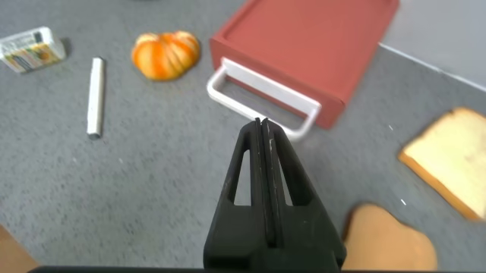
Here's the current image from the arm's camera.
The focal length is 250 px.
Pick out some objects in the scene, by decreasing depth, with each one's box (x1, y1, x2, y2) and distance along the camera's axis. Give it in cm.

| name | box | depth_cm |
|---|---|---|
| white plastic bottle | [0, 27, 66, 73] | 38.4 |
| orange pumpkin | [132, 31, 200, 80] | 36.6 |
| white marker | [87, 58, 104, 140] | 35.9 |
| red drawer box | [208, 0, 399, 139] | 32.0 |
| bread slice | [399, 108, 486, 220] | 31.3 |
| bread slice | [342, 204, 437, 271] | 27.2 |

